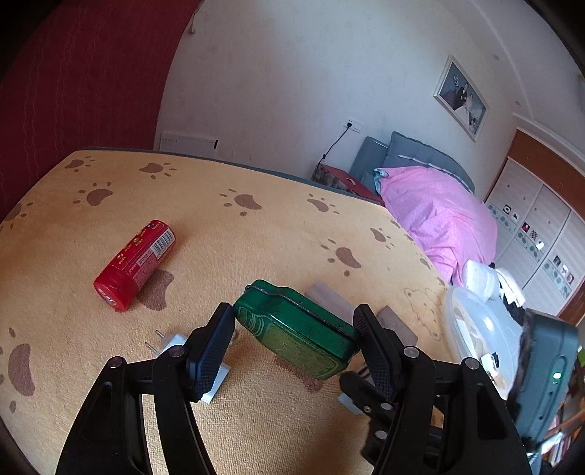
Q: I'd like the distance from the camera to pixel <284, 431>.
A: Around 119 mm.
Q: How far does pixel <114, 319> lie from the point of view of this shot?
A: Around 128 mm.
Q: depth from camera for pixel <264, 411>
A: That's 127 mm.
Q: Guess how far pixel <403, 324> is from the lens.
A: About 230 mm.
Q: Let me know the depth of pixel <330, 123>.
A: Its depth is about 1508 mm.
Q: Estimate how far pixel <226, 198> lies from pixel <309, 242> in the physical scene.
A: Straight line: 136 mm.
Q: Report the depth value at pixel <309, 242>.
A: Its depth is about 308 mm.
